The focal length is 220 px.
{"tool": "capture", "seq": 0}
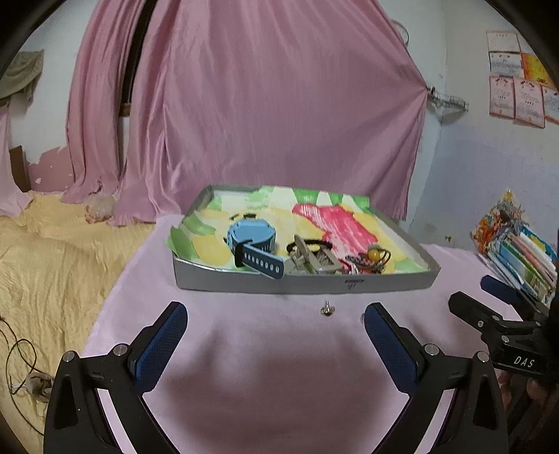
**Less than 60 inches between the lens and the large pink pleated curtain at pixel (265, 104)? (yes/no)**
Yes

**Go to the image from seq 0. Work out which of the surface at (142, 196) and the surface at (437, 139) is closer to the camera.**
surface at (142, 196)

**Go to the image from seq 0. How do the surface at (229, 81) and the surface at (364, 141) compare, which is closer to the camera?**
surface at (229, 81)

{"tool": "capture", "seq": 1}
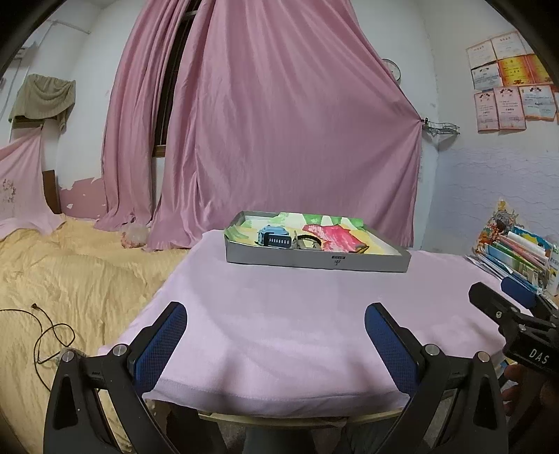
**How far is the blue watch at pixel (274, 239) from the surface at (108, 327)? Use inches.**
20.8

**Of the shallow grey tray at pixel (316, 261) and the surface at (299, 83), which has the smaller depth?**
shallow grey tray at pixel (316, 261)

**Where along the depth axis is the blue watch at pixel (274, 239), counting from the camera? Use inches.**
13.9

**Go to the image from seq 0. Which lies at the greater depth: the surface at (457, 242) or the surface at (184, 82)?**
surface at (457, 242)

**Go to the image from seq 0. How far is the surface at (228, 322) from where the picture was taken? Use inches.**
7.0

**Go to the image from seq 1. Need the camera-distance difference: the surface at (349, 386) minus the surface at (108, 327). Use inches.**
-11.3

